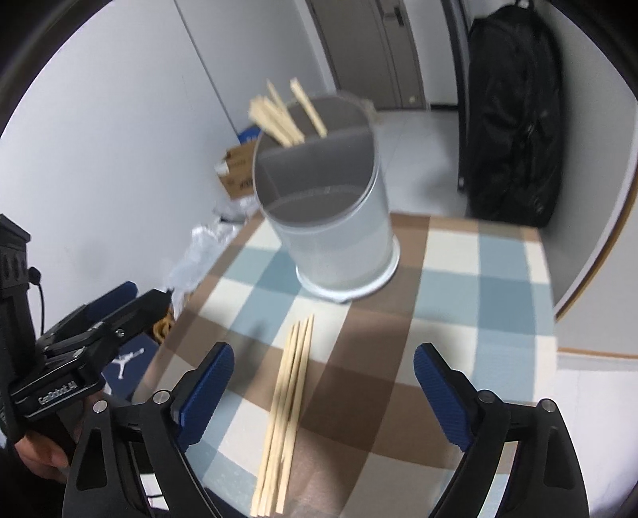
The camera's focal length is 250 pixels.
<question>Give an estimate of the distance between the loose pale wooden chopsticks at (287, 407) and the checked cloth at (451, 275). (Unit: inches)</question>
<answer>About 7.9 in, straight-line.</answer>
<question>Which would the camera see as farther away: the loose pale wooden chopsticks at (287, 407) or the checked cloth at (451, 275)?</question>
<answer>That would be the checked cloth.</answer>
<question>Camera-to-point (207, 283) range? (Unit: inches)</question>
<answer>The depth is 12.7 in.</answer>
<question>Work out how far point (171, 339) is from the grey divided plastic utensil holder at (335, 235). (Unit: inches)</question>
<answer>Somewhere around 10.2 in.</answer>
<question>Which sits further from the lens, the grey divided plastic utensil holder at (335, 235) or point (290, 355)?</question>
<answer>It would be point (290, 355).</answer>
<question>How far from point (309, 423) is point (299, 387)? (Unit: inches)</question>
<answer>roughly 1.3 in</answer>
<question>Going by depth from the camera, is point (171, 339) the nearer one relative to point (299, 387)?</question>
<answer>Nope.</answer>
<question>which of point (302, 263) and point (309, 423) does the camera see from farther away</question>
<answer>That's point (302, 263).</answer>
